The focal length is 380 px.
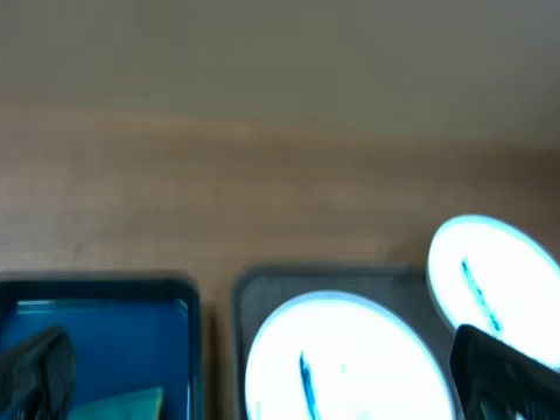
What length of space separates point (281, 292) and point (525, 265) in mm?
321

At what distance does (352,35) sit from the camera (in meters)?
0.53

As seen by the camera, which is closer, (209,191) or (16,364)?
(16,364)

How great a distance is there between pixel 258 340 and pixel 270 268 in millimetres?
88

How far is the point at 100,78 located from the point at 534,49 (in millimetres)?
657

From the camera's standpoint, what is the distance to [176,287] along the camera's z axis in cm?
35.2

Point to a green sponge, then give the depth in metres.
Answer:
(127, 401), 0.280 metres

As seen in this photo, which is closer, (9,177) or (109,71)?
(9,177)

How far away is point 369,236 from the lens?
0.50 meters

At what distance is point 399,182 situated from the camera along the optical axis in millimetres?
588

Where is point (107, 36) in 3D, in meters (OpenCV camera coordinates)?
(-0.222, -0.223, 0.477)

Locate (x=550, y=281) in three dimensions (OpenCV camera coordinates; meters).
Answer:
(0.330, 0.088, 0.473)

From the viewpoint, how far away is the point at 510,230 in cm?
50.1

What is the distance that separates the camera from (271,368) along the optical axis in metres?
0.34

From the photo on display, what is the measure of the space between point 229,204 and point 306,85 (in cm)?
23.4

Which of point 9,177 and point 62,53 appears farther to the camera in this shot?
point 62,53

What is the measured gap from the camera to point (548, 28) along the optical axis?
22.72 inches

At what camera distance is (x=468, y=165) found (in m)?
0.66
